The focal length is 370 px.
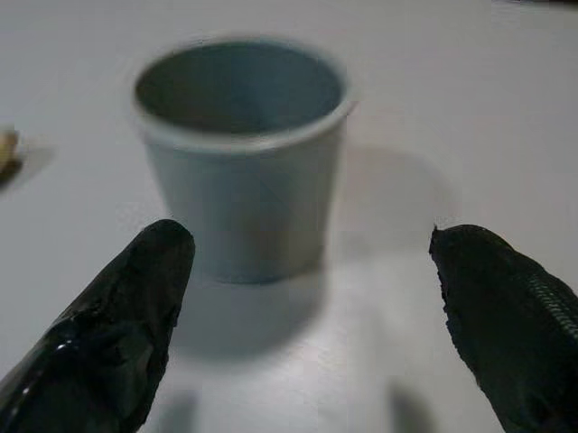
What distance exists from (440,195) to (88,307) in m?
0.19

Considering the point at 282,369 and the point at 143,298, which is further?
the point at 282,369

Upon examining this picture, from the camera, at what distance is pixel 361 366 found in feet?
0.47

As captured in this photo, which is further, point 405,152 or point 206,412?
point 405,152

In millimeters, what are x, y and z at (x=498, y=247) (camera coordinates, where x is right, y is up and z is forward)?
(46, -8, 79)

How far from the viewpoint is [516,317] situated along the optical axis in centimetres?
6.8

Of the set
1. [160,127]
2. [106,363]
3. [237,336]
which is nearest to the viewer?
[106,363]

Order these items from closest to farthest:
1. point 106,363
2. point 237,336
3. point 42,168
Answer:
point 106,363 → point 237,336 → point 42,168

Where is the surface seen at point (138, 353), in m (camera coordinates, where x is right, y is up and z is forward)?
(-0.028, -0.026, 0.068)

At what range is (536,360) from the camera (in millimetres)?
63

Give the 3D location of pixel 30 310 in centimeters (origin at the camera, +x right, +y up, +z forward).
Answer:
(-10.9, -4.2, 15.5)

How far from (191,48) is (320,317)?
128 mm

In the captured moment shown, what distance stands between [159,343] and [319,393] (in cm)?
8.1

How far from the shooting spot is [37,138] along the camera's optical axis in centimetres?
23.5

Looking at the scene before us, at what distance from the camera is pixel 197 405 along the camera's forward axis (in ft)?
0.44

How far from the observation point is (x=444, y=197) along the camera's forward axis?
0.21m

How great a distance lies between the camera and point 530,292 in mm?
66

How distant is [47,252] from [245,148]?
0.407 ft

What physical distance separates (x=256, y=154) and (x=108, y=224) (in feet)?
0.36

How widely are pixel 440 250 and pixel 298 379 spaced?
0.08 meters

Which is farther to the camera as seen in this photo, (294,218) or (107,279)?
(294,218)

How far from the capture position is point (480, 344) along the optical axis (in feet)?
0.26

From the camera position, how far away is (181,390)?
13.7 centimetres
